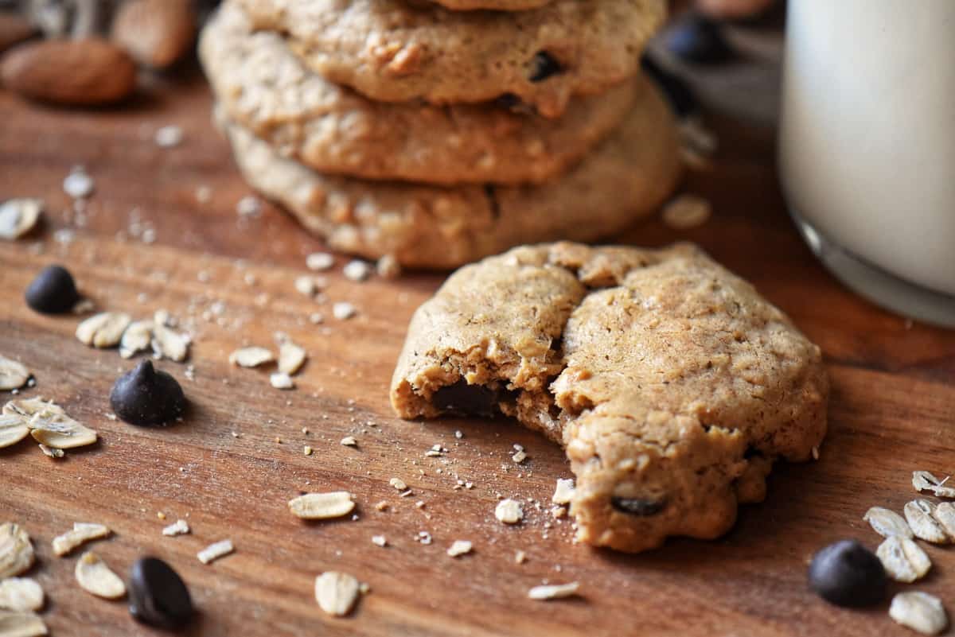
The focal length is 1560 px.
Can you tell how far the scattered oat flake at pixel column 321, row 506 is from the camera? 20.9 cm
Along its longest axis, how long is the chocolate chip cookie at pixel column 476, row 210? 6.8 cm
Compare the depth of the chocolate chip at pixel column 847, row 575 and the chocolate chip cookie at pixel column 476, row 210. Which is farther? the chocolate chip cookie
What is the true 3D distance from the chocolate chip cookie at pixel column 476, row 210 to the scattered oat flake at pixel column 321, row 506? 6.1 cm
